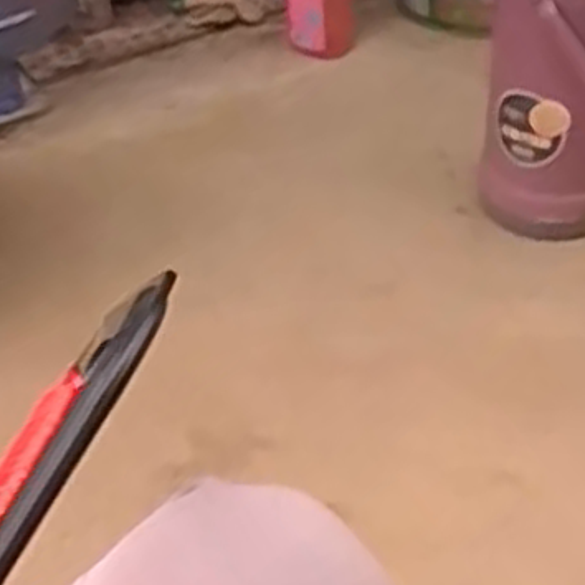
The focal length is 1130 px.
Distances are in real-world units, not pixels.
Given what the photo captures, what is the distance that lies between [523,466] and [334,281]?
0.27m

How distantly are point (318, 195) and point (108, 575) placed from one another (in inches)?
38.13

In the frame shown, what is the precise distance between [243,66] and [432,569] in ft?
3.11

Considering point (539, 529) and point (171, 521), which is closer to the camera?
point (171, 521)

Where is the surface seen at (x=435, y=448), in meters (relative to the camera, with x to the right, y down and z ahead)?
(0.128, 0.139, 1.012)

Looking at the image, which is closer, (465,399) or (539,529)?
(539,529)

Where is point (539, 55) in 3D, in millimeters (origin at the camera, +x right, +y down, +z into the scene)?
(247, -237, 1113)

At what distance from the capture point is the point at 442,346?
3.626ft

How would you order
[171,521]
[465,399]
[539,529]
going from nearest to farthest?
[171,521] < [539,529] < [465,399]

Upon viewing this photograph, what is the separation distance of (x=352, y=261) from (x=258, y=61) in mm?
572

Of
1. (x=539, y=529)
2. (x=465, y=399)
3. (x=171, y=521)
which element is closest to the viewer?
(x=171, y=521)

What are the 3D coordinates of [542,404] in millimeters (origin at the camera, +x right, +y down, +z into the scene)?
(235, 104, 1057)

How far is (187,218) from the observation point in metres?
1.25

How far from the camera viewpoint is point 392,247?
3.996ft

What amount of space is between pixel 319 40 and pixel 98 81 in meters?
0.32

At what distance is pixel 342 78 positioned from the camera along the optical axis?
5.209 ft

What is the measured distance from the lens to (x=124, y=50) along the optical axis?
5.581 ft

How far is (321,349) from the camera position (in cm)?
107.6

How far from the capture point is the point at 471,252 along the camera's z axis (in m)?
1.24

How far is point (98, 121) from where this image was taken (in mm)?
1484

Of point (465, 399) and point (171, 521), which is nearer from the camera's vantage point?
point (171, 521)

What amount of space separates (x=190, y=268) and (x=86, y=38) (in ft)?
2.26

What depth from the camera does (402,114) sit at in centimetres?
149.6
